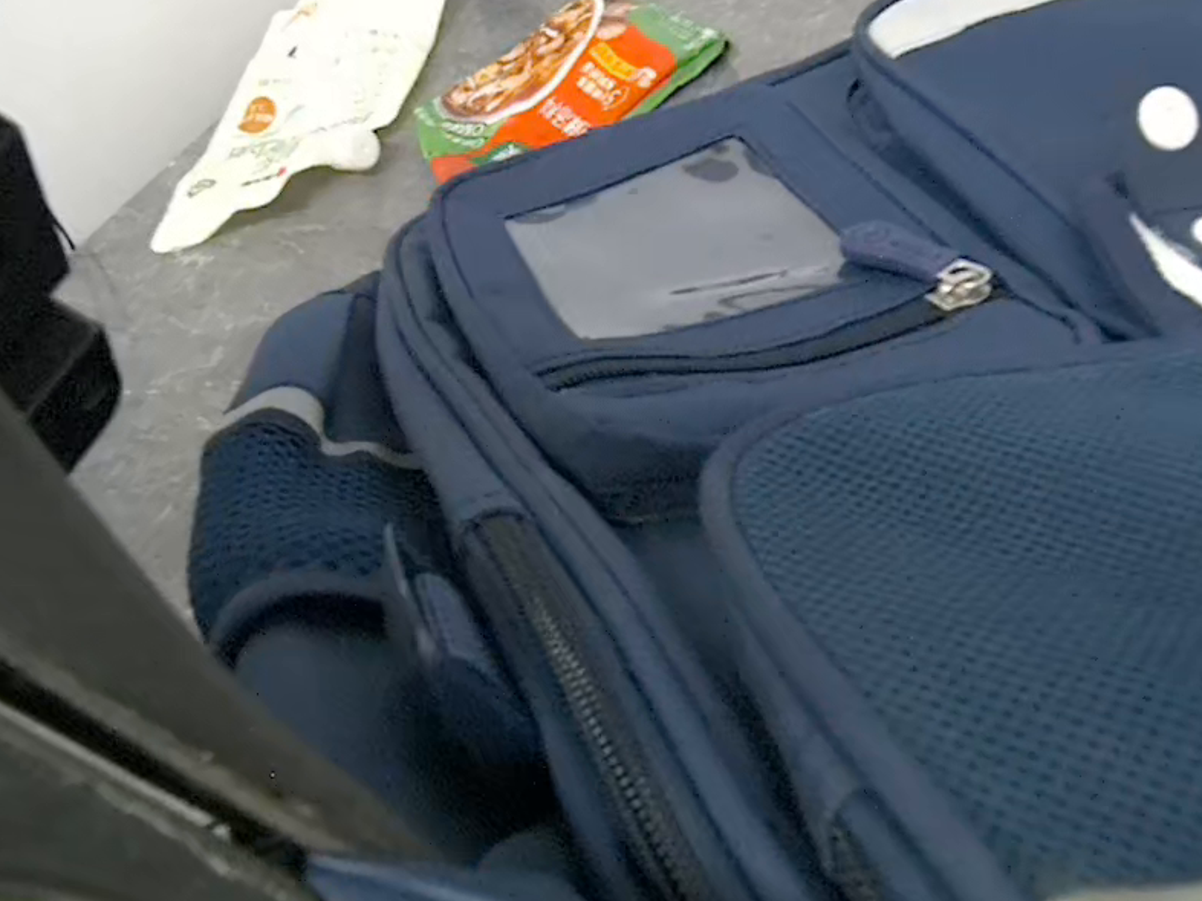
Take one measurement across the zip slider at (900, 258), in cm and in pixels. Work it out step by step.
True size ≈ 4.3 cm
Opposite edges: (843, 232), (987, 299)
Size in the image = sqrt((987 - 843)^2 + (299 - 232)^2) = 159 px
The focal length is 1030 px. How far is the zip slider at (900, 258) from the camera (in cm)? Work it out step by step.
Depth = focal length * true size / size in the image = 1030 * 4.3 / 159 = 27.9 cm
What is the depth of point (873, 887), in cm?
9.2
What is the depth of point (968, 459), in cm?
13.7
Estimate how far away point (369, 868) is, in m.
0.093
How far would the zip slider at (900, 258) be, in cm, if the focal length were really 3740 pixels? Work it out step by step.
Depth = focal length * true size / size in the image = 3740 * 4.3 / 159 = 101.1 cm
